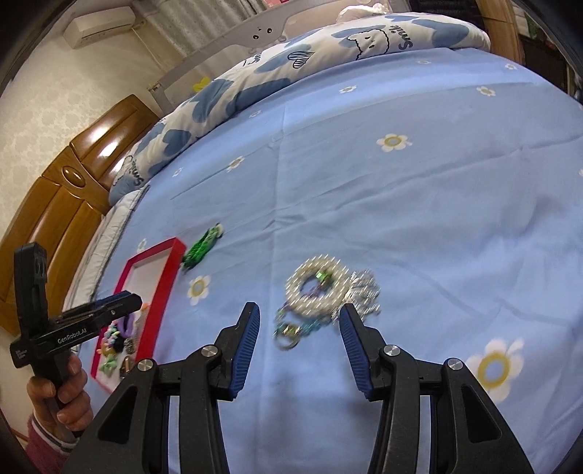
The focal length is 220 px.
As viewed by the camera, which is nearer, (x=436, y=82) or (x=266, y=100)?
(x=436, y=82)

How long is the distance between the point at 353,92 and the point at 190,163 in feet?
1.758

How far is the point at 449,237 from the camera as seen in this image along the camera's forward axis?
16.6cm

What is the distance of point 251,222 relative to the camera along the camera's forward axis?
305mm

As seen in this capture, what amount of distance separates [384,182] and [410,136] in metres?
0.107

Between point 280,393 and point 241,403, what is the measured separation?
0.041 metres

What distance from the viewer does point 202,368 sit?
2.60 inches

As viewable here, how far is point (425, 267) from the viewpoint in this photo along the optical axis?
16.4 cm

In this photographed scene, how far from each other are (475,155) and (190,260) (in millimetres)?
423

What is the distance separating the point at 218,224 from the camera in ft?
1.078

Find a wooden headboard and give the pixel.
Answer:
(65, 190)

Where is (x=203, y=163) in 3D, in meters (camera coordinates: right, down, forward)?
(-0.261, -0.247, 0.564)

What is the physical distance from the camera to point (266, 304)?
0.217 meters

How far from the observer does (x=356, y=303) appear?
0.167m

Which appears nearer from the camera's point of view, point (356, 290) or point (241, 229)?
point (356, 290)

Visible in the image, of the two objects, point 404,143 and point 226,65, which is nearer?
point 404,143

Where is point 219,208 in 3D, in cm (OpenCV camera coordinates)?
(-13.5, -7.6, 37.5)

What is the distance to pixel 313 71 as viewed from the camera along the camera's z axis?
591 mm
